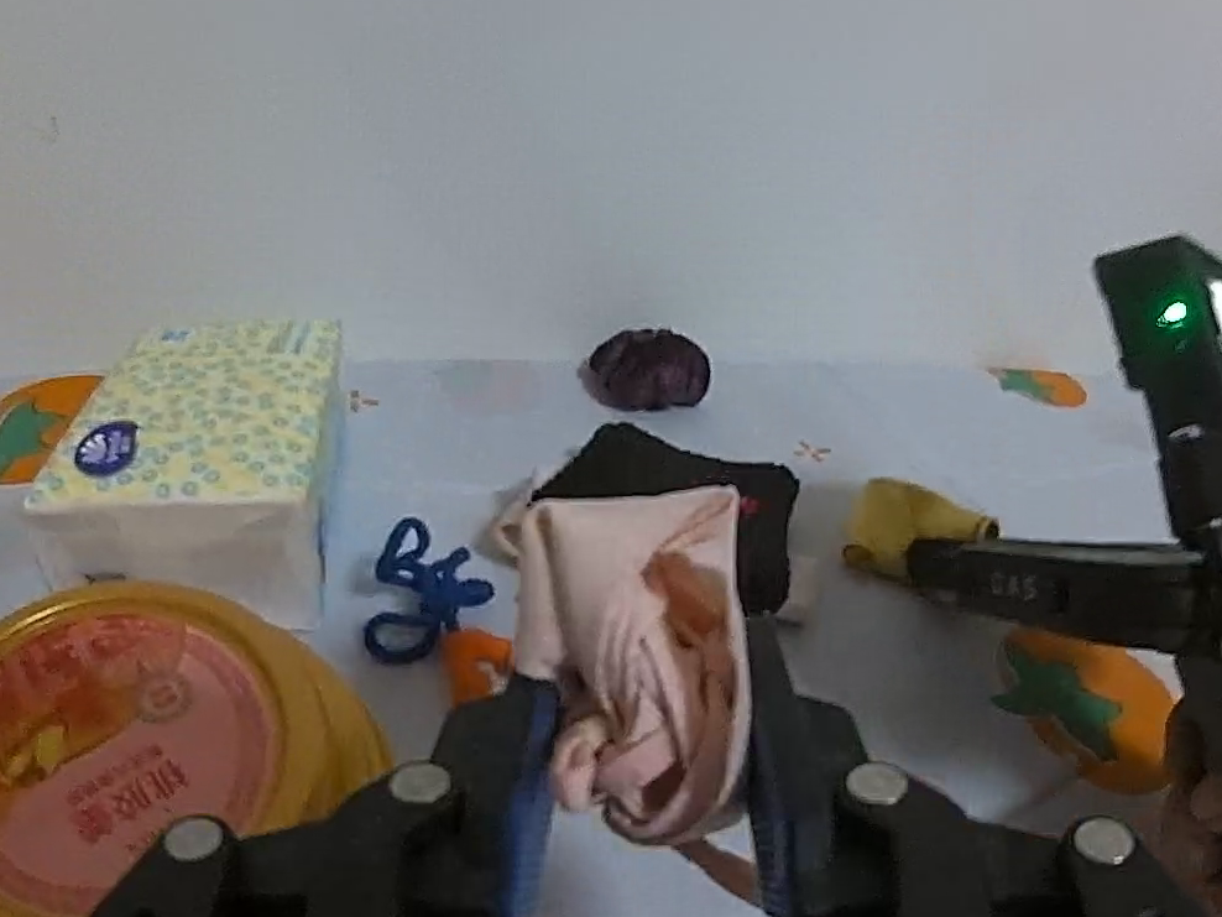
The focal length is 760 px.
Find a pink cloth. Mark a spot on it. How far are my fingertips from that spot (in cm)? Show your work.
Where the fingertips would meet: at (652, 649), depth ≈ 13.1 cm
Pink cloth: at (633, 645), depth ≈ 9.7 cm
Forward = object depth − fingertip depth = 9.7 − 13.1 = -3.4 cm
Right of the fingertips ≈ -0.2 cm
Down from the fingertips ≈ -1.0 cm
Total distance = √(forward² + right² + down²) = √((-3.4)² + (-0.2)² + (-1.0)²) = 3.5 cm
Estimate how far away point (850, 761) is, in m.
0.086
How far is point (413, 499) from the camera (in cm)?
28.4
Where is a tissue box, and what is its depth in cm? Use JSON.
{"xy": [200, 458], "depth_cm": 19.1}
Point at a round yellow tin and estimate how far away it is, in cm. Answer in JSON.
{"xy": [114, 756], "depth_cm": 10.8}
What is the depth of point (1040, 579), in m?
0.169
